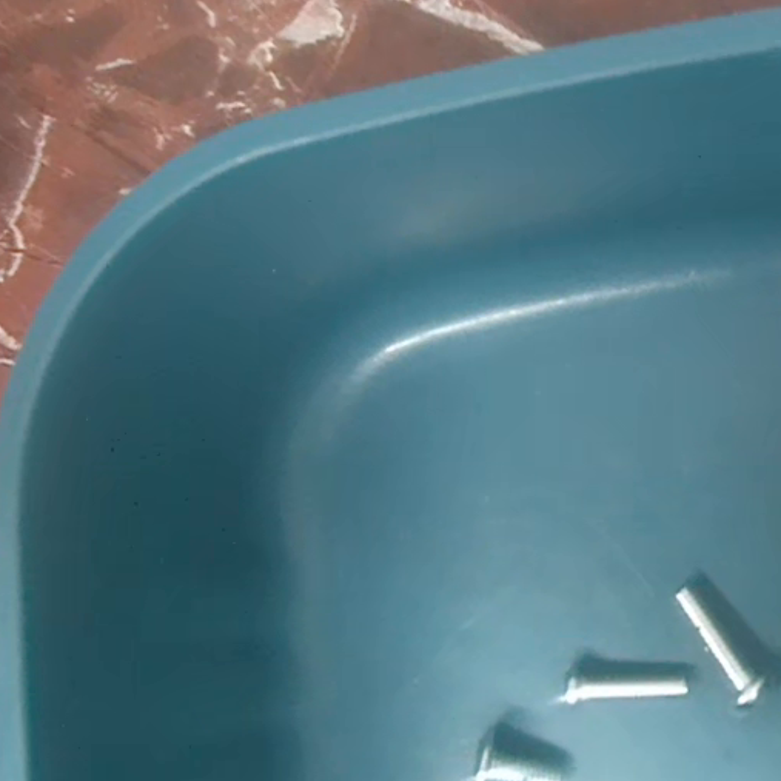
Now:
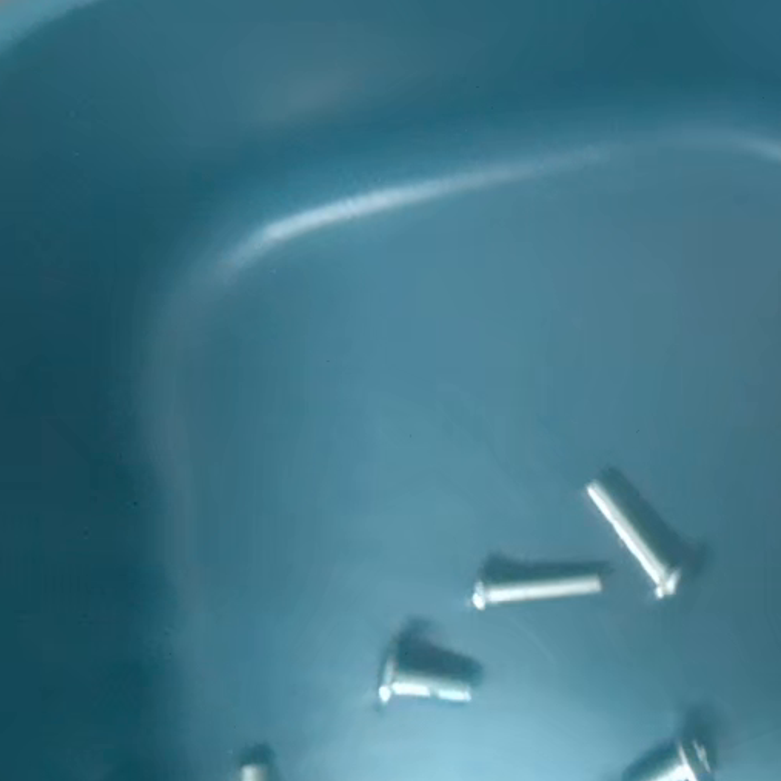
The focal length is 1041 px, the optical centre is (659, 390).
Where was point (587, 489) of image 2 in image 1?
[678, 594]
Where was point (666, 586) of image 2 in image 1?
[749, 693]
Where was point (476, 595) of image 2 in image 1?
[570, 689]
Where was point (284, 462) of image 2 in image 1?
[402, 553]
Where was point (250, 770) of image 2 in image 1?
out of view
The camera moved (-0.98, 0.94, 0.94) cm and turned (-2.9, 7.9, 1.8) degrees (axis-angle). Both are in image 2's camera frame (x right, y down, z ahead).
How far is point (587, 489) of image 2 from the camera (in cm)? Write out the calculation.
In image 1: (678, 594)
Lens distortion: small, but non-square pixels can throw off triangulation
Depth by eye ≈ 18.5 cm
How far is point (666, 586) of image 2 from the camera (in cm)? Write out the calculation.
In image 1: (749, 693)
Lens distortion: small, but non-square pixels can throw off triangulation
Depth by eye ≈ 18.4 cm
